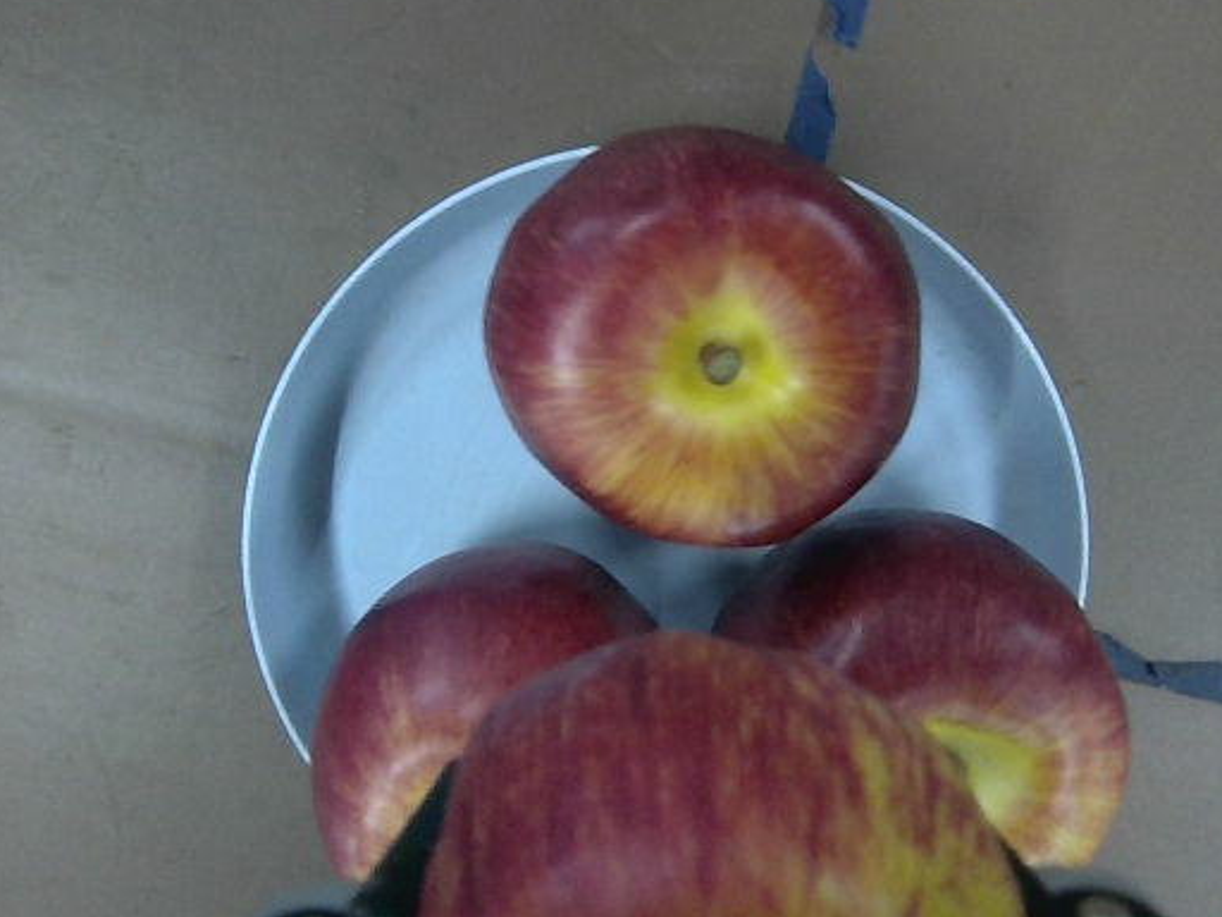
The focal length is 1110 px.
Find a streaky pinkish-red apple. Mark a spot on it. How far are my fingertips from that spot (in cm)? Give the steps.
Where the fingertips would meet: pixel (683, 806), depth ≈ 16.0 cm
Streaky pinkish-red apple: pixel (721, 815), depth ≈ 9.8 cm
Ahead = object depth - fingertip depth = 9.8 - 16.0 = -6.2 cm
Right of the fingertips ≈ -0.1 cm
Down from the fingertips ≈ -2.2 cm
Distance = √(ahead² + right² + down²) = √((-6.2)² + (-0.1)² + (-2.2)²) = 6.6 cm
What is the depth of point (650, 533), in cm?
18.8
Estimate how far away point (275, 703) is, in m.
0.246
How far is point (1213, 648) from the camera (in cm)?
25.7
